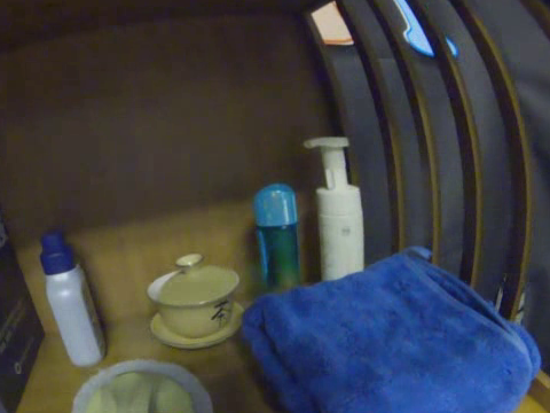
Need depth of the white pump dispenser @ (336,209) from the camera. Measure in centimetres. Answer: About 34.8 centimetres from the camera.
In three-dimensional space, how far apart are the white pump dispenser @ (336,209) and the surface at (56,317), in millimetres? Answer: Roughly 268 millimetres in a straight line.
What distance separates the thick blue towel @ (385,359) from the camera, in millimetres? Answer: I'd estimate 195 millimetres.
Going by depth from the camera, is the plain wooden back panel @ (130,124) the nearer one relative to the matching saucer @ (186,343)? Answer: no
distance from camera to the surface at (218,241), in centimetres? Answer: I'd estimate 39.1 centimetres.
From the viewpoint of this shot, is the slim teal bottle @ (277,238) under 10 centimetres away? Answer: no
